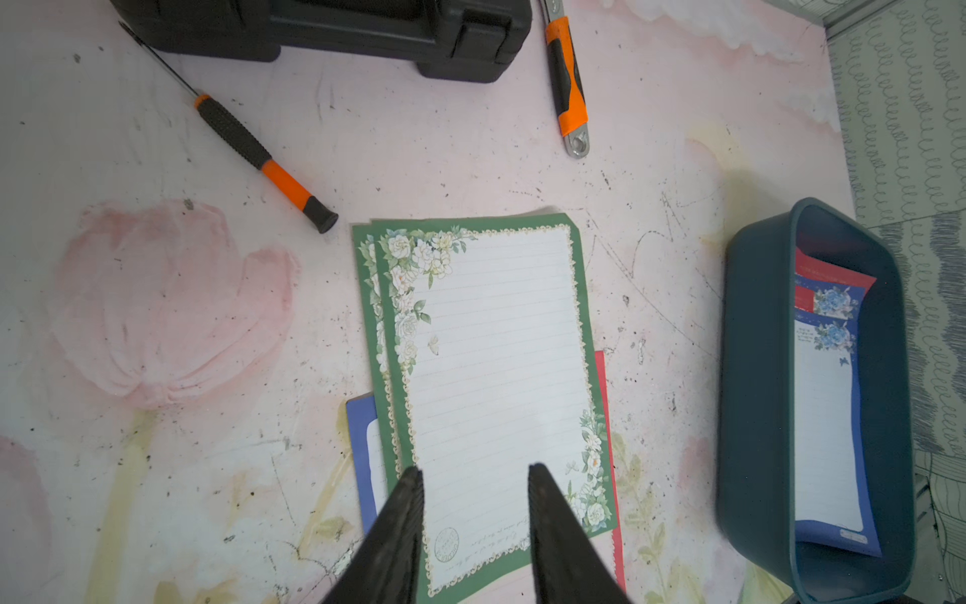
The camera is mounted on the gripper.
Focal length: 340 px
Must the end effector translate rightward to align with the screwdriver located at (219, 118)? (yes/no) No
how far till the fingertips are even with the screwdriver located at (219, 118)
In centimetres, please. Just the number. 15.3
